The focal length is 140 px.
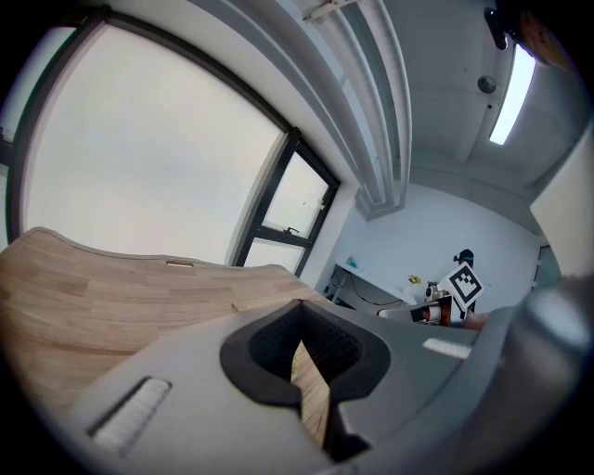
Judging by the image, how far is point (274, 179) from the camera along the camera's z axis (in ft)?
3.360

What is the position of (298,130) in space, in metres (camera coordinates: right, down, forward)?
(-0.004, -0.840, 0.990)

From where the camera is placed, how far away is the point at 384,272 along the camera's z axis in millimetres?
2023

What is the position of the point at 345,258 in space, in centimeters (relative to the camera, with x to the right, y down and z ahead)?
(77.8, 41.6, 223.9)

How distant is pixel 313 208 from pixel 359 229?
42.31 inches

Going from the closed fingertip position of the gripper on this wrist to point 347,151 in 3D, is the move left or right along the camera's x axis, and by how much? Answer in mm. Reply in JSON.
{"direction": "right", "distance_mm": 445}

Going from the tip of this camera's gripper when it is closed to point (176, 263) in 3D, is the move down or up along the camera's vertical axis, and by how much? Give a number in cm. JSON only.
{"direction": "down", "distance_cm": 7.5}

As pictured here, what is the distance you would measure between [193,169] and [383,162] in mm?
1635

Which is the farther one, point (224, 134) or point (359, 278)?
point (359, 278)

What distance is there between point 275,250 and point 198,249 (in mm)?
729

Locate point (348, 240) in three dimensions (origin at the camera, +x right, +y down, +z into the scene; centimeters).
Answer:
(73.1, 10.8, 199.4)

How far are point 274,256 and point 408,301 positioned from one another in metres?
1.706

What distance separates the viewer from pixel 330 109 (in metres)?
0.838

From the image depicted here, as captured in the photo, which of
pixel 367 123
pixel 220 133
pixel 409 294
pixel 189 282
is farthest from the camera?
pixel 409 294

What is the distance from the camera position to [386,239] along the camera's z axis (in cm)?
210.7

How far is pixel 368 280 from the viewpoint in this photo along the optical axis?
5.341 ft

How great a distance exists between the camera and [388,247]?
6.797 feet

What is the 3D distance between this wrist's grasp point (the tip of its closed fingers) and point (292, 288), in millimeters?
708

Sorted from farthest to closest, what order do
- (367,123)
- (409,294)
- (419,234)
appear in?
(419,234) > (409,294) > (367,123)

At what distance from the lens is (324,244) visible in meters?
1.682

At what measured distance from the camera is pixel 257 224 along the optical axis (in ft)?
3.474

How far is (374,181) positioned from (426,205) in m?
1.101

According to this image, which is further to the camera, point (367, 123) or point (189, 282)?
point (367, 123)

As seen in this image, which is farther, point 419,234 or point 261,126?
point 419,234

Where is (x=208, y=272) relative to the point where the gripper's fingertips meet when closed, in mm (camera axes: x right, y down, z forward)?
(-407, 119, 435)

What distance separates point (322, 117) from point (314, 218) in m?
1.114

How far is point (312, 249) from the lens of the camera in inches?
69.47
